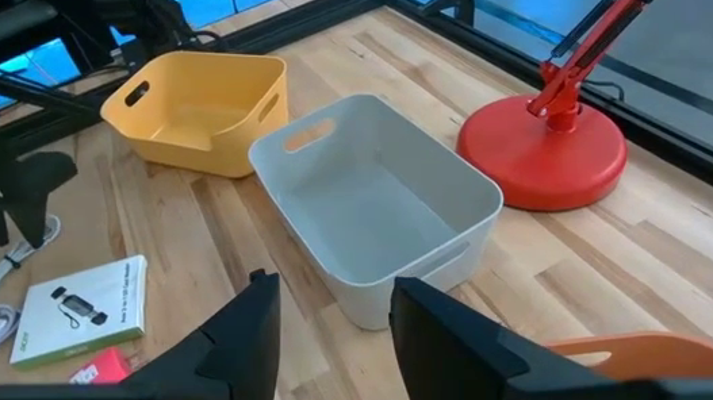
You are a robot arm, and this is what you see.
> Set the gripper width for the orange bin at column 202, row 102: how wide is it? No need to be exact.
Somewhere near 9 inches.
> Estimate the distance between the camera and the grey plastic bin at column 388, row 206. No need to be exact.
Roughly 17 inches.
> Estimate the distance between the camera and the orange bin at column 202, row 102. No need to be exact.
Its depth is about 23 inches.
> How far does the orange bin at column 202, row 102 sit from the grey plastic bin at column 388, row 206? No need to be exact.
Roughly 12 inches in a straight line.
